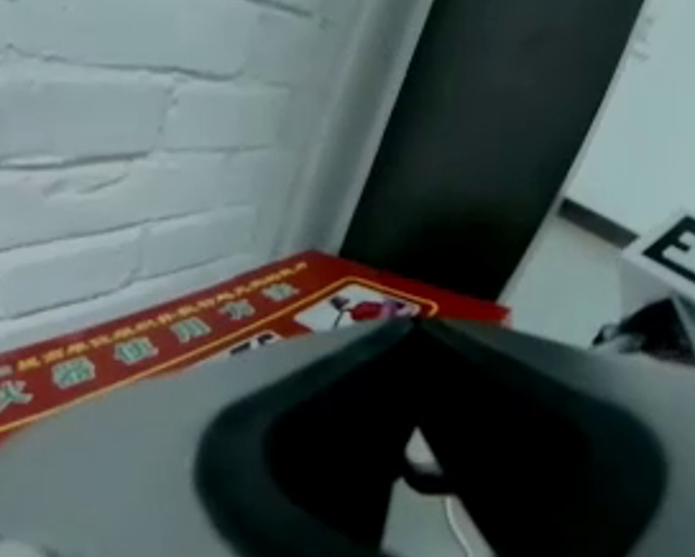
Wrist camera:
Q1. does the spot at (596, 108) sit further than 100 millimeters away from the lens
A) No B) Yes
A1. B

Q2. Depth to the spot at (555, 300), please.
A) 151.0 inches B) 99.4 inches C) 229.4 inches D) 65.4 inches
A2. B

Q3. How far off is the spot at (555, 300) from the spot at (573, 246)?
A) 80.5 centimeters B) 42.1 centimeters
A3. B

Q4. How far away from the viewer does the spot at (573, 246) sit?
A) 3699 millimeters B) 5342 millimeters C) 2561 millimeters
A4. C

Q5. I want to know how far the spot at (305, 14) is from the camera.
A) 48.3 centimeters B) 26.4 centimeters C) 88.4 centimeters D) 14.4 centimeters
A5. B

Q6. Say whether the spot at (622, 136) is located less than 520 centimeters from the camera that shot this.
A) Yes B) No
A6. A

